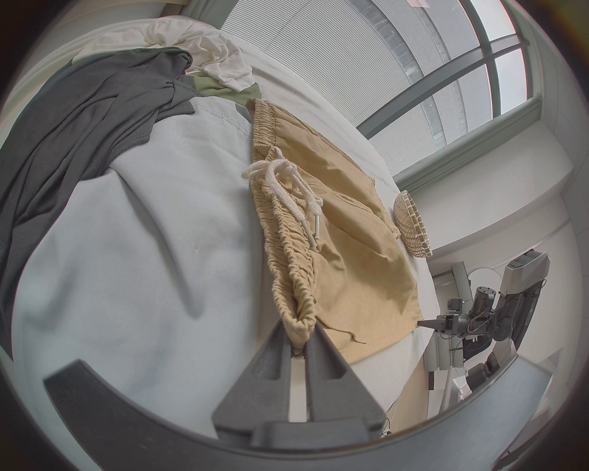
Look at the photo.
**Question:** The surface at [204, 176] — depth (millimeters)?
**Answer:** ~110 millimeters

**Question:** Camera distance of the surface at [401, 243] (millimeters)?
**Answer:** ~468 millimeters

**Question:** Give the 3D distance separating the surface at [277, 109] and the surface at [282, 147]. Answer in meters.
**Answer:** ~0.075 meters

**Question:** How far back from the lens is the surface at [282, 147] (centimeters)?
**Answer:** ~17.9 centimeters

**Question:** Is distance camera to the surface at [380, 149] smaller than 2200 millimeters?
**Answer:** yep

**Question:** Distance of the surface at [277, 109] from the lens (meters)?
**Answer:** ~0.190 meters

